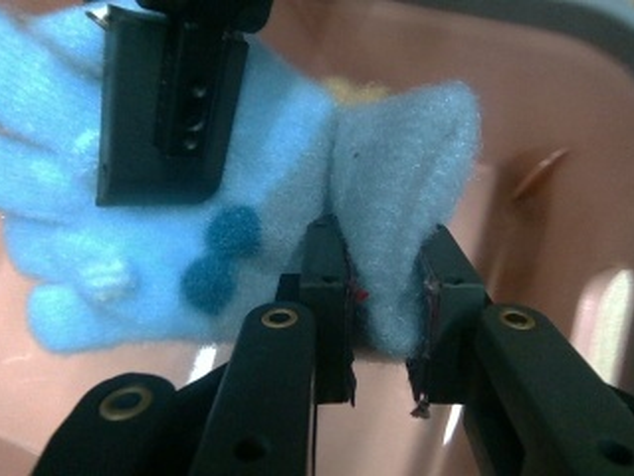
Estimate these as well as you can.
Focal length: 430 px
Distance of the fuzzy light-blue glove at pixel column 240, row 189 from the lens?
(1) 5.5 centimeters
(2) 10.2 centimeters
2
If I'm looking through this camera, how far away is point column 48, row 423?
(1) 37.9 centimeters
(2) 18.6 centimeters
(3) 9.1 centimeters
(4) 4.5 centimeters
2
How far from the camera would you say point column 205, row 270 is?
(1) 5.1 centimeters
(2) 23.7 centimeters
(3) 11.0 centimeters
3
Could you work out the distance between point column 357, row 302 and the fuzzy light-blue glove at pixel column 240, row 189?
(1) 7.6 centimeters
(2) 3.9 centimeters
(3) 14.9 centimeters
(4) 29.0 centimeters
2
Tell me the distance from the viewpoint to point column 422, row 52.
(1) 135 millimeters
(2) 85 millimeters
1
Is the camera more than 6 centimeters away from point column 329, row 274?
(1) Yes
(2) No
1
